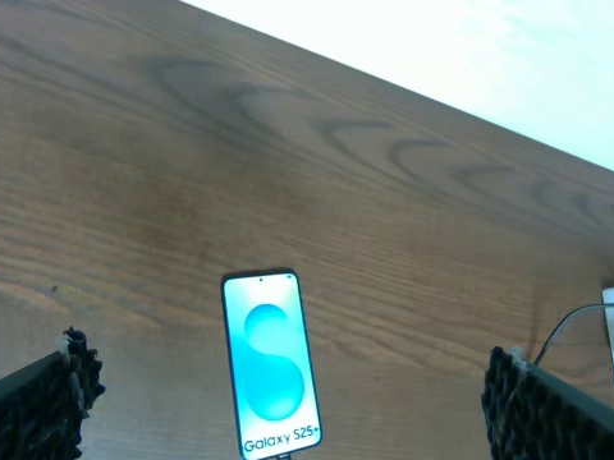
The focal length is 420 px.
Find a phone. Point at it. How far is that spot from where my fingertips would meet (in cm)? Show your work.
Where the fingertips would meet: pixel (289, 377), depth: about 9.5 cm
Phone: pixel (269, 349), depth: about 37.7 cm
Forward = object depth - fingertip depth = 37.7 - 9.5 = 28.2 cm
Right of the fingertips: about -2.2 cm
Down from the fingertips: about 7.4 cm
Total distance = sqrt(forward^2 + right^2 + down^2) = sqrt(28.2^2 + (-2.2)^2 + 7.4^2) = 29.2 cm
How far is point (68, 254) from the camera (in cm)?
34.5
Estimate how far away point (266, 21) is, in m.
0.474
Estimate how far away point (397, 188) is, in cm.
49.6
